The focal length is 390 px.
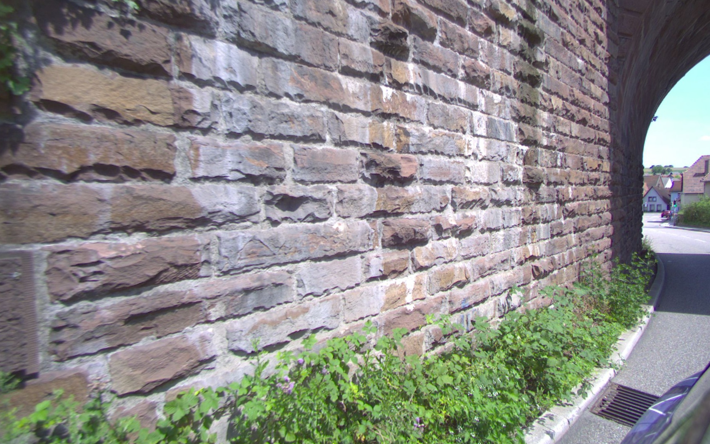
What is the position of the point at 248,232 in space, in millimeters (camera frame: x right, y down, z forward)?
(-501, 49, 1817)

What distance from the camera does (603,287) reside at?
6.26 m

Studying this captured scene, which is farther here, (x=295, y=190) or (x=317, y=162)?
(x=317, y=162)

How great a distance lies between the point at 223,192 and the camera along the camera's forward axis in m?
1.73

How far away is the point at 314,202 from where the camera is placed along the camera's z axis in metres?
2.10

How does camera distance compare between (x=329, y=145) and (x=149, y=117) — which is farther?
(x=329, y=145)

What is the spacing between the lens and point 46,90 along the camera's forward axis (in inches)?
50.9

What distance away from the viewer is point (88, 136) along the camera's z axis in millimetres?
1357

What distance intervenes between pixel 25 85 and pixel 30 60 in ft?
0.28

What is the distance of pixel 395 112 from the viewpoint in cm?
257

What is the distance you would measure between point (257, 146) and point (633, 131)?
1026 cm

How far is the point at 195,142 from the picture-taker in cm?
160

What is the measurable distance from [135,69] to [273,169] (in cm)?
66

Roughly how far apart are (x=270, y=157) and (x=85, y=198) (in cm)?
73

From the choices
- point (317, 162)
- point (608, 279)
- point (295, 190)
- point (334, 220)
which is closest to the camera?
point (295, 190)

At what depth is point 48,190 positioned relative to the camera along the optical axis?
4.24ft

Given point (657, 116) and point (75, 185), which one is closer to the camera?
point (75, 185)

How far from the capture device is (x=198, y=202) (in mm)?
1583

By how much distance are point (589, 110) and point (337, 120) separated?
489 cm

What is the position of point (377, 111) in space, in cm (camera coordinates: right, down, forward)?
(14, -67, 244)

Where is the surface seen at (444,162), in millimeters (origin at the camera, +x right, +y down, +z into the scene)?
(689, -439, 2986)

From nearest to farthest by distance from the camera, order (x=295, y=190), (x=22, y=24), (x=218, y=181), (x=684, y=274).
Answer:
(x=22, y=24)
(x=218, y=181)
(x=295, y=190)
(x=684, y=274)

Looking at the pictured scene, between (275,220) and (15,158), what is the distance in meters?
0.99
